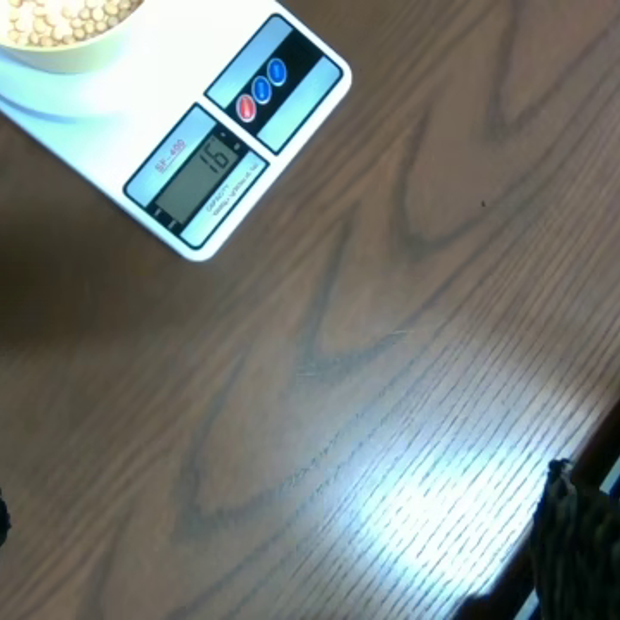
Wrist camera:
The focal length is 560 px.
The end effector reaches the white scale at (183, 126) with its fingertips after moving 0.05 m left, 0.03 m up and 0.26 m forward.
